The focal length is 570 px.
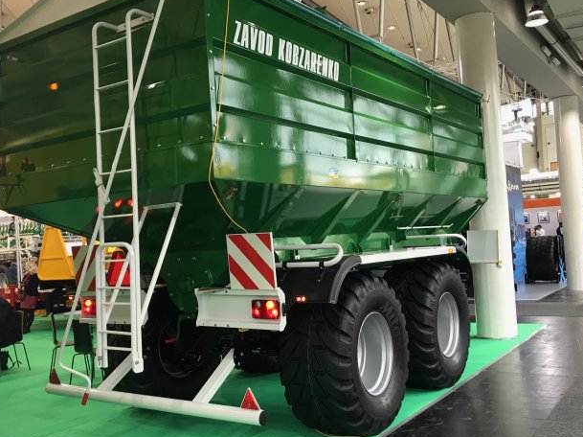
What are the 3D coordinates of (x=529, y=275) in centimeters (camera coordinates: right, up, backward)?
(672, -161, -1632)

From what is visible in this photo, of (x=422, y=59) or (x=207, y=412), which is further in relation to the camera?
(x=422, y=59)

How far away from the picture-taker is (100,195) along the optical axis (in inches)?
145

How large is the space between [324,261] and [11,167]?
2.64 meters

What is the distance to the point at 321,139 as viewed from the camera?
420 cm

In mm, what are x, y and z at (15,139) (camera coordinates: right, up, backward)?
(-2206, 632, -4536)

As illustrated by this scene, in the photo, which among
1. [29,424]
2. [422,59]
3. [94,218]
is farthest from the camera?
[422,59]

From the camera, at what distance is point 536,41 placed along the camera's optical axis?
1073 cm

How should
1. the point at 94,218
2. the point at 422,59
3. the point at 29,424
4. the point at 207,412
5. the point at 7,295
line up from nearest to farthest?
the point at 207,412 → the point at 94,218 → the point at 29,424 → the point at 7,295 → the point at 422,59

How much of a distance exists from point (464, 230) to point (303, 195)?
5959 mm

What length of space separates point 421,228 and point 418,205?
47cm

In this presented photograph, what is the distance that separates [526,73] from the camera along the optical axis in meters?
11.7

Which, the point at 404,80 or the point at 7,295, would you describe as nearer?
the point at 404,80

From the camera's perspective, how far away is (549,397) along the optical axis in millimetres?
5176

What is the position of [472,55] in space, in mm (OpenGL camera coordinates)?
(2617, 2362, -8422)

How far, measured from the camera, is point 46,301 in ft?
38.0

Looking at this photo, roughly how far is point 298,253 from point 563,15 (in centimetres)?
713

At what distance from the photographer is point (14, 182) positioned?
4.54m

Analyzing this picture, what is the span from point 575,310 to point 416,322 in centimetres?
652

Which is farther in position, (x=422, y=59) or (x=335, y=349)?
(x=422, y=59)

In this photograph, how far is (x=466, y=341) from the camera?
20.1 ft

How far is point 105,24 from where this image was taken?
3783 mm

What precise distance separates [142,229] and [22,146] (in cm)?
125
